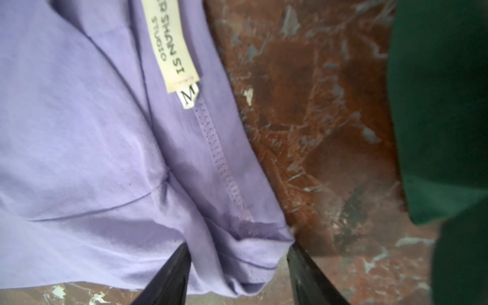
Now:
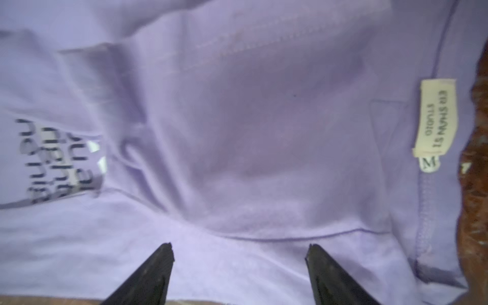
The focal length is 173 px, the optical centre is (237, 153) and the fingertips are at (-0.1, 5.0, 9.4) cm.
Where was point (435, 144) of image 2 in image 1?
[177, 69]
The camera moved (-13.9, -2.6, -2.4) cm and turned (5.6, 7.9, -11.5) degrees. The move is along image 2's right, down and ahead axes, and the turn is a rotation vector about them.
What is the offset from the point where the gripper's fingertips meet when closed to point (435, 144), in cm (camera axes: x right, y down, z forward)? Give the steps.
In image 1: (177, 69)
Lens distortion: small
Corrected for the turn = (177, 69) rotated by (-5.6, -7.9, 11.5) degrees = (169, 73)
Disparity in x = 169 − 435 = -266 px
Pixels from centre = 169 − 237 = -68 px
Depth = (focal length × move right − pixels from centre × move ahead) / disparity = (173 × (-13.9) − (-68) × (-2.4)) / (-266) = (-2404.7 − 163.2) / (-266) = -2567.9 / (-266) = 9.7 cm
Right of the camera = (x − centre x) × depth / focal length = (435 − 237) × 9.7 / 173 = 11.1 cm
Down from the camera = (y − centre y) × depth / focal length = (144 − 153) × 9.7 / 173 = -0.5 cm
Offset = (right, down, depth) − fingertips = (11.1, -0.5, 9.7) − (-0.1, 5.0, 9.4) = (11.2, -5.5, 0.3) cm
Between the fingers? no
